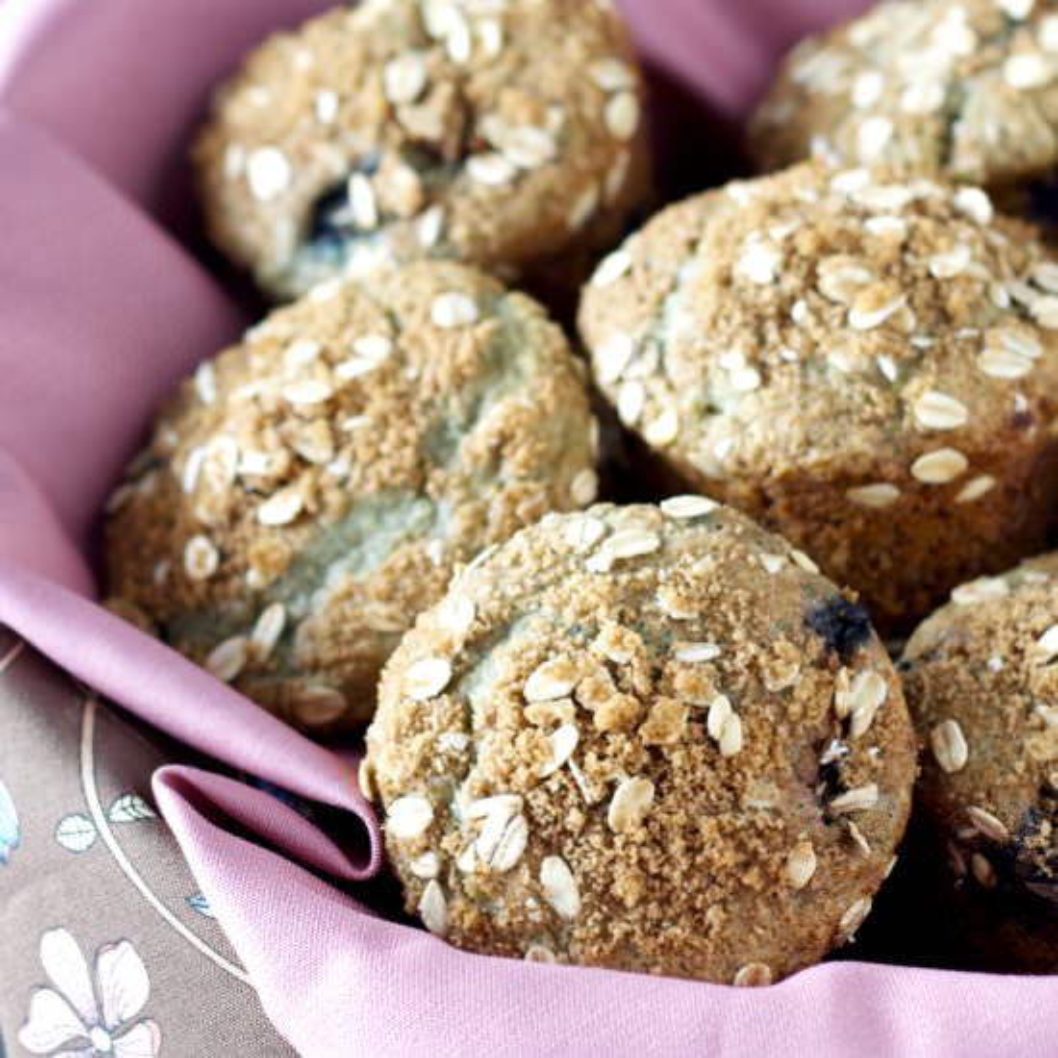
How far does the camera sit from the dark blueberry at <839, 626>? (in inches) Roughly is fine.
approx. 12 inches

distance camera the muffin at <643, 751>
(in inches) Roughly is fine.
approx. 12 inches

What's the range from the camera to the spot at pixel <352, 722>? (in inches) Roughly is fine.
approx. 13 inches

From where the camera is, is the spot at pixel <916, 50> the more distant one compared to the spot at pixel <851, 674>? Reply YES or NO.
YES

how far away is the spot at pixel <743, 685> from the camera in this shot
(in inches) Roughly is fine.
approx. 12 inches

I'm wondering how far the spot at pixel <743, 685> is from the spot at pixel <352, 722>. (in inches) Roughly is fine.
approx. 3 inches

